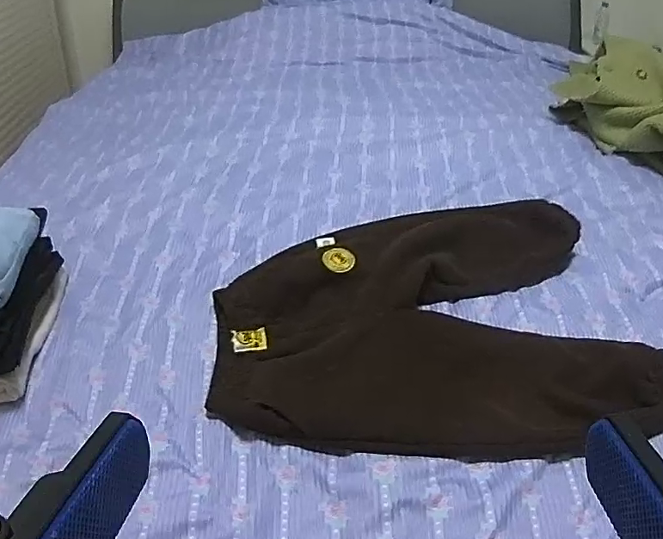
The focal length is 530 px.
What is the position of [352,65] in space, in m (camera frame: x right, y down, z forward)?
(0.055, -0.562, 1.396)

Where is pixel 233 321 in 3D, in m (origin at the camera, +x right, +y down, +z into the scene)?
(-0.115, 0.061, 0.616)

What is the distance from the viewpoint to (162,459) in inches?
20.21

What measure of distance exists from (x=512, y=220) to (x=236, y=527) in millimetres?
554

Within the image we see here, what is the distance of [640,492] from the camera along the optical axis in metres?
0.083

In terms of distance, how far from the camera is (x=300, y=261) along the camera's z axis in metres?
0.670

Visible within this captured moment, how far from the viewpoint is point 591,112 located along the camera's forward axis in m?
1.019

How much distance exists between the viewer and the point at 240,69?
4.533ft

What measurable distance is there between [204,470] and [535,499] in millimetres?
332

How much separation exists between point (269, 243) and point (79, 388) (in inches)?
13.20

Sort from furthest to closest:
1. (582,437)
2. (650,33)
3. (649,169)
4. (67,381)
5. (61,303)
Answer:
(650,33) > (649,169) > (61,303) > (67,381) > (582,437)

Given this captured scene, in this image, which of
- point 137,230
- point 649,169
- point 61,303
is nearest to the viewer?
point 61,303

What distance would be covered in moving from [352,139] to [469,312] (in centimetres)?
48.3

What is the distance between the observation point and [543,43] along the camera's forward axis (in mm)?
1578

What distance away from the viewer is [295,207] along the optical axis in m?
0.831

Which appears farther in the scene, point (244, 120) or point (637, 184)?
point (244, 120)

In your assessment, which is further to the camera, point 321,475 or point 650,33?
point 650,33

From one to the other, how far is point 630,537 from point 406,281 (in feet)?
1.813

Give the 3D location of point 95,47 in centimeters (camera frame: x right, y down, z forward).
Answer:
(-110.7, -101.8, 214.2)

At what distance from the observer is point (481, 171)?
914mm

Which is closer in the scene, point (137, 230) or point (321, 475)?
point (321, 475)

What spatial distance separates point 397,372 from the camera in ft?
1.816

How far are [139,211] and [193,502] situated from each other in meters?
0.525
